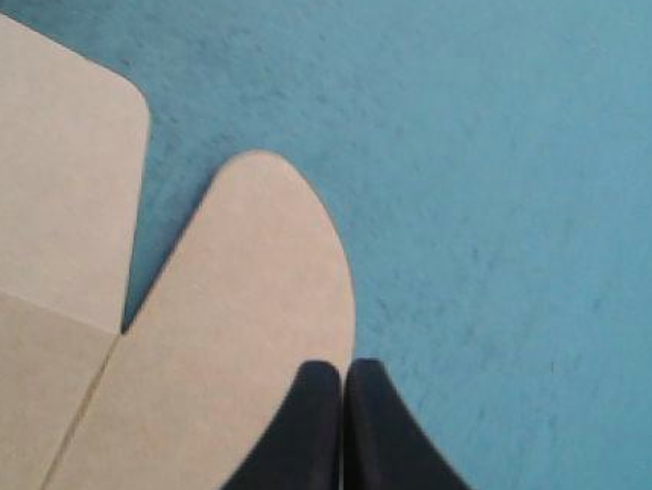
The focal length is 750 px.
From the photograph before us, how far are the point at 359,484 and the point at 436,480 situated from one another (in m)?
0.010

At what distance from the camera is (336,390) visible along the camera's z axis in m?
0.106

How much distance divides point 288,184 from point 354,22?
8.3 cm

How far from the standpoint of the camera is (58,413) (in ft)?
1.001

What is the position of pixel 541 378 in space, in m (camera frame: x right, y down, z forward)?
(0.106, 0.065, 0.371)

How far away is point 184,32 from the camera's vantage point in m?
0.324

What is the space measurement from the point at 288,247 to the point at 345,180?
0.136 ft

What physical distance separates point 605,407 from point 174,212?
0.233m

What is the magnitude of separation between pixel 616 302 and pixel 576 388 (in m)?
0.049

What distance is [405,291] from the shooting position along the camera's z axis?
35.3cm

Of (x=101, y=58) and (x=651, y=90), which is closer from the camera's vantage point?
(x=101, y=58)

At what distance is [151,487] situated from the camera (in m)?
0.316

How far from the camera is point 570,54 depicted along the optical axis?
14.88 inches

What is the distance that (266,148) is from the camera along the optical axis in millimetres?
335

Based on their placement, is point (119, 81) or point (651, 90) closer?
point (119, 81)

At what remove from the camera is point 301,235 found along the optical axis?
339 millimetres

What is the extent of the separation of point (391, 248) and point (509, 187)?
0.226ft

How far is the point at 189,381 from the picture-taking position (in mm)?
322

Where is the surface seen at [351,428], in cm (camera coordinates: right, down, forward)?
(0.3, 2.4, 9.9)

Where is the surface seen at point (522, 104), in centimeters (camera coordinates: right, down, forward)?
(9.7, -7.0, 37.1)
